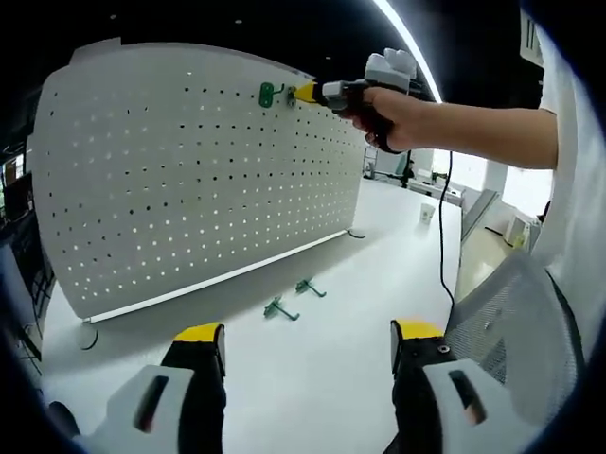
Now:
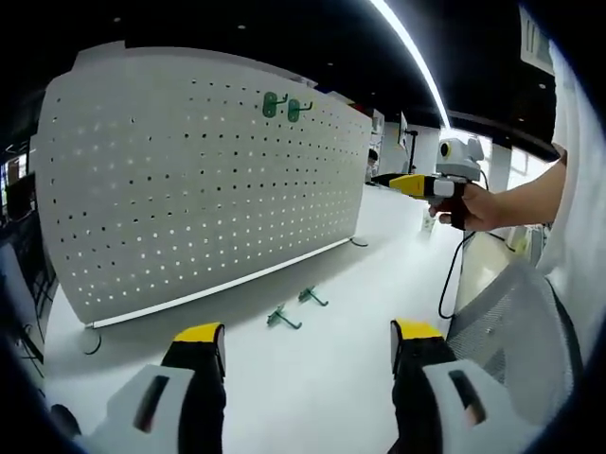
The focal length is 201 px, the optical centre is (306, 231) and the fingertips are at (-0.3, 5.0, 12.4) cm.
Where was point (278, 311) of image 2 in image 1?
[276, 302]
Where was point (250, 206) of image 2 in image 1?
[246, 196]
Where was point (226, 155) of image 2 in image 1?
[223, 145]
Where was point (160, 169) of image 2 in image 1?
[156, 159]
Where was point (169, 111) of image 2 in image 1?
[166, 101]
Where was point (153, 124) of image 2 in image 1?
[151, 114]
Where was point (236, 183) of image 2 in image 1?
[232, 172]
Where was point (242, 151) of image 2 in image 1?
[239, 141]
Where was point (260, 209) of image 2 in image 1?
[257, 199]
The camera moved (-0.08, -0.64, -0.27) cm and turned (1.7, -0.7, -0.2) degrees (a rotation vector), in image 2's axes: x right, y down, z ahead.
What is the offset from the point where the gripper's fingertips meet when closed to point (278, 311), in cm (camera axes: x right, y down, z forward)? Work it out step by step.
Same point in image 1: (276, 302)
Lens distortion: small
With the camera's turn undone = (276, 302) rotated by (-1.7, 0.7, 0.2) degrees = (278, 309)
Disparity in y = 309 - 311 = -2 px, too small to triangulate
Depth by eye ≈ 28.8 cm
Right of the camera ≈ -4.2 cm
Down from the camera ≈ 12.3 cm
Offset = (right, down, depth) - fingertips = (-4.2, 12.3, 28.8) - (-0.3, 5.0, 12.4) = (-3.9, 7.3, 16.4) cm
Would the fingertips close on that exact spot? no
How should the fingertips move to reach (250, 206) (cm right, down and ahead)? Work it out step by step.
Same point in image 1: (246, 196)
Lens distortion: small
With the camera's turn undone = (246, 196) rotated by (-1.7, 0.7, 0.2) degrees = (249, 202)
Disparity in y = 202 - 206 = -4 px, too small to triangulate
Depth by eye ≈ 32.1 cm
Right of the camera ≈ -9.2 cm
Down from the camera ≈ -4.1 cm
Offset = (right, down, depth) - fingertips = (-9.2, -4.1, 32.1) - (-0.3, 5.0, 12.4) = (-8.9, -9.1, 19.7) cm
Would the fingertips close on that exact spot? no
